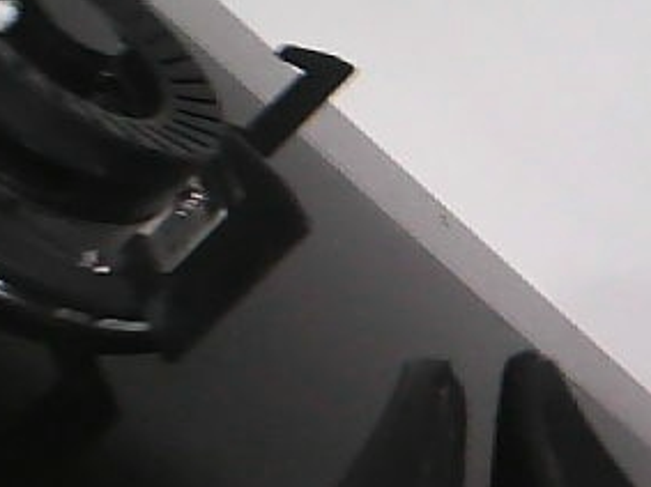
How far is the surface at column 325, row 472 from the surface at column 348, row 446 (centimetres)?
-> 2.0 centimetres.
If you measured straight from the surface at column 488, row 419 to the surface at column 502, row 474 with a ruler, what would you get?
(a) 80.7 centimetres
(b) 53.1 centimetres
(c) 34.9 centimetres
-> (c)
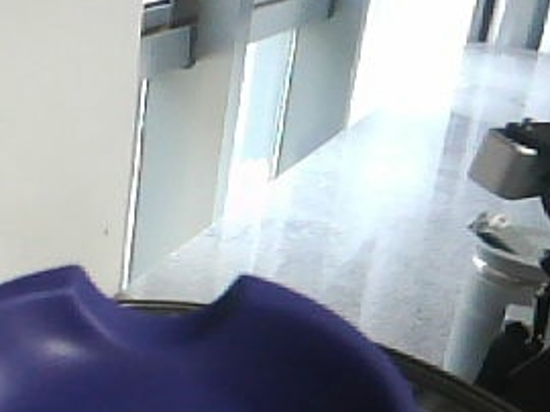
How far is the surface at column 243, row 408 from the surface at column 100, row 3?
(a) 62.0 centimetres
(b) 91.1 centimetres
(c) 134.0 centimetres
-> (a)
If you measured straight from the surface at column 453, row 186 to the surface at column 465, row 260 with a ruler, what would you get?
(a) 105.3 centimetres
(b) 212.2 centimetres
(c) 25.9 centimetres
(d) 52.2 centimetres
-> (c)
